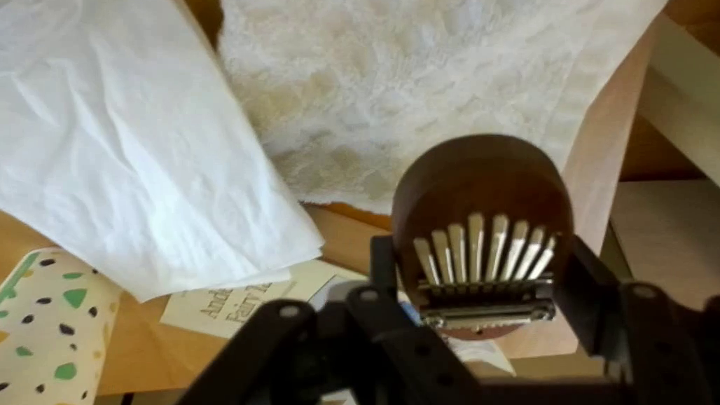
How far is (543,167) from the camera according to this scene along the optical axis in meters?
0.13

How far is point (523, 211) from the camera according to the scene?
0.441 ft

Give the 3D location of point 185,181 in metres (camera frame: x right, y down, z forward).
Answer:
(-0.081, -0.010, 0.244)

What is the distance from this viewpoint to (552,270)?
0.14 meters

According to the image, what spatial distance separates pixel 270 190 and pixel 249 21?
71 mm

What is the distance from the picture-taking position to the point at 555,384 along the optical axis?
95 millimetres

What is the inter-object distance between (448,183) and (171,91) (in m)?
0.14

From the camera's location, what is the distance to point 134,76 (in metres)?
0.22

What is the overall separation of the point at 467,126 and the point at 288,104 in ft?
0.24

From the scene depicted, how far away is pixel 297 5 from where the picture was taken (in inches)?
7.30

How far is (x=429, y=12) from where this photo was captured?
0.18 meters

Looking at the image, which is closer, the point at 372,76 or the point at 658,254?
the point at 372,76

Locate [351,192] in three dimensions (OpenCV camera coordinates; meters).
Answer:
(-0.003, -0.005, 0.233)

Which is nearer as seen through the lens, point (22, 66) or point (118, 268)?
point (22, 66)

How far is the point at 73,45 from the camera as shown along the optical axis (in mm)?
210

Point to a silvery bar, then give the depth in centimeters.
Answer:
(486,312), 14.7 centimeters

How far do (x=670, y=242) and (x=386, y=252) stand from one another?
4.190 ft

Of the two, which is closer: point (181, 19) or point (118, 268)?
point (181, 19)
